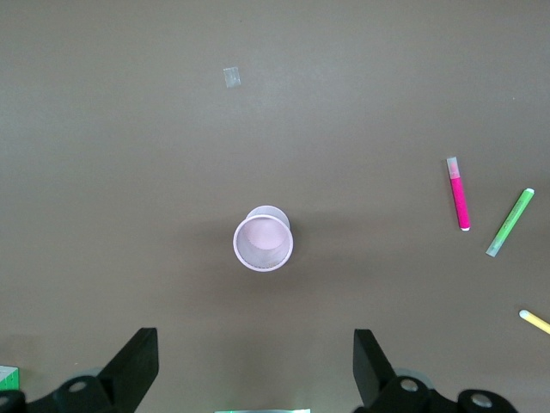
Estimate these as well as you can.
Pixel (326, 44) and pixel (326, 311): which is further from the camera?
pixel (326, 311)
Camera distance of pixel (259, 309)?
0.630 m
Tell me the distance from the viewpoint to pixel (84, 63).
0.554 m
please estimate depth for pixel (93, 31)
0.544 m
How far is pixel (326, 44) to pixel (299, 199)?
0.257 m
depth of pixel (299, 199)
0.587 m
How far does pixel (182, 83) lie from the point of view of this shot?
0.556 m
